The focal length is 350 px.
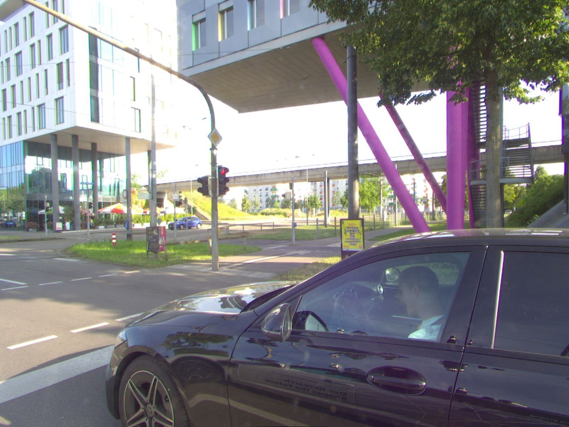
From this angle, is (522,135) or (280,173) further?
(280,173)

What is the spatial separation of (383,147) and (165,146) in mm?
36226

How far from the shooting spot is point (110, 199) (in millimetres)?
52207

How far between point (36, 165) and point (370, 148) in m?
43.5

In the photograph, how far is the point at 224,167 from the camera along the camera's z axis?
399 inches

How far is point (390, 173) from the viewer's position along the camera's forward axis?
63.1ft

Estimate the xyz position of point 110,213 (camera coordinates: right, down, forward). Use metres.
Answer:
(-25.68, 0.00, 52.08)

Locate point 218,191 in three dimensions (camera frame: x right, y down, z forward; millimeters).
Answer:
(-1912, -592, 10131)

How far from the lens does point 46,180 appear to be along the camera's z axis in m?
45.1

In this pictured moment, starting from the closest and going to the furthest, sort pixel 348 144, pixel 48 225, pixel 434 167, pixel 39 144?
pixel 348 144
pixel 434 167
pixel 48 225
pixel 39 144

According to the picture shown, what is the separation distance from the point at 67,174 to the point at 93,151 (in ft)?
19.4

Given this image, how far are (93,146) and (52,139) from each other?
4.41 metres

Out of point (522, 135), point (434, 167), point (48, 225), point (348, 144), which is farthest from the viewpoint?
point (48, 225)

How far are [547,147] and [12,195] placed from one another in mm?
60727

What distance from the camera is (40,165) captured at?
1756 inches

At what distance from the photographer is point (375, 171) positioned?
41.4 meters

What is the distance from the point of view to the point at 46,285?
26.7 ft

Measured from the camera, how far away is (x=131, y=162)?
74.1 feet

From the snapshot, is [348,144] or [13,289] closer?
[13,289]

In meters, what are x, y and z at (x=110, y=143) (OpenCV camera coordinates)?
(-22.56, -8.70, 45.81)

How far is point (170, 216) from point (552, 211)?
144 feet

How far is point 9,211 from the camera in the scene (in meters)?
45.8

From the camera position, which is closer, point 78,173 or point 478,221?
point 478,221
